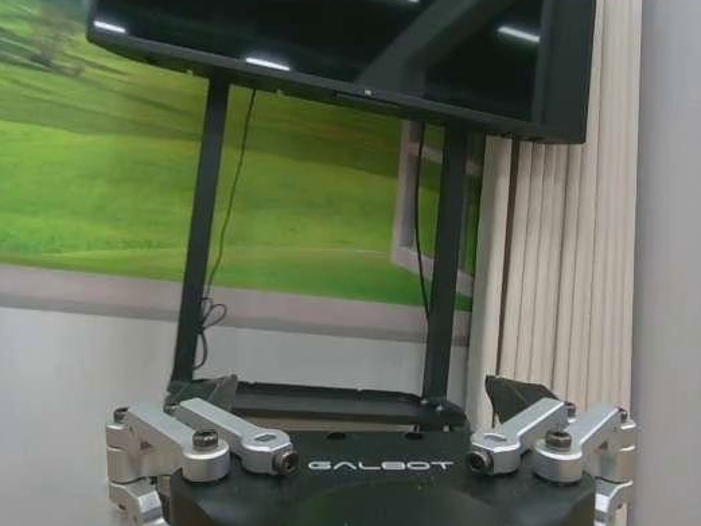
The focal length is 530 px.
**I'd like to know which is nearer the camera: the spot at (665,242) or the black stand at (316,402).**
black stand at (316,402)

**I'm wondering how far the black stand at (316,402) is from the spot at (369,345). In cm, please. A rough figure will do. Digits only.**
28

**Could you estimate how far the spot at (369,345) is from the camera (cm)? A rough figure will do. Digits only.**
120

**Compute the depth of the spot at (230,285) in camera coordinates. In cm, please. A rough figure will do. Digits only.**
113

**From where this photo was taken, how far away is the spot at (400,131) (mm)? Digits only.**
1238

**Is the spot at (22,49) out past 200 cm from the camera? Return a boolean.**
False

